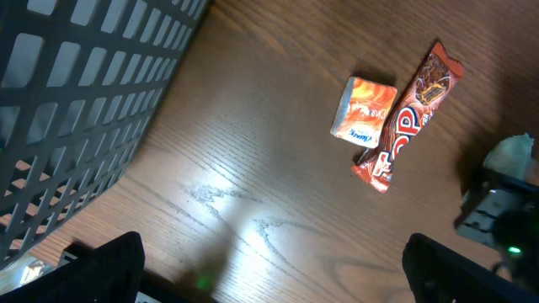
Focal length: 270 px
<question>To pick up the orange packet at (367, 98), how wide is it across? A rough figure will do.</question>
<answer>about 5 centimeters</answer>
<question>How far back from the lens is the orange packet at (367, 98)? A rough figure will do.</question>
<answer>about 31 centimeters</answer>
